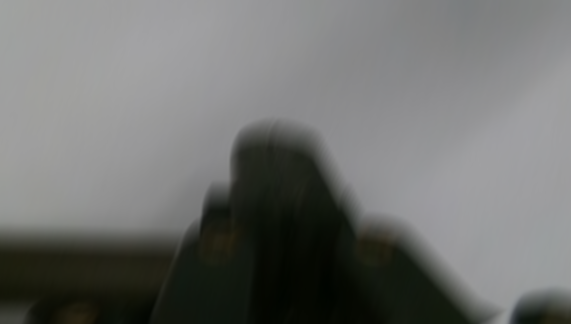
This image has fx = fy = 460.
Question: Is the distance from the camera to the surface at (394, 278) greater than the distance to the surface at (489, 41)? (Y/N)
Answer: N.

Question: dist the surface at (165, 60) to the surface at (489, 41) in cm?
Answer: 9.8 cm.

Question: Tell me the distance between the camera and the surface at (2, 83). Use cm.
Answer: 13.9 cm.

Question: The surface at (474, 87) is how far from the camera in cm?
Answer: 13.7 cm.

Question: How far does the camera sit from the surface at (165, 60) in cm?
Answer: 14.2 cm.

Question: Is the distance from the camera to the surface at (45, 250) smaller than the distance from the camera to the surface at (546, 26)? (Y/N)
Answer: Y.

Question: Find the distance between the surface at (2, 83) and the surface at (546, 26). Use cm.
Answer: 16.9 cm.

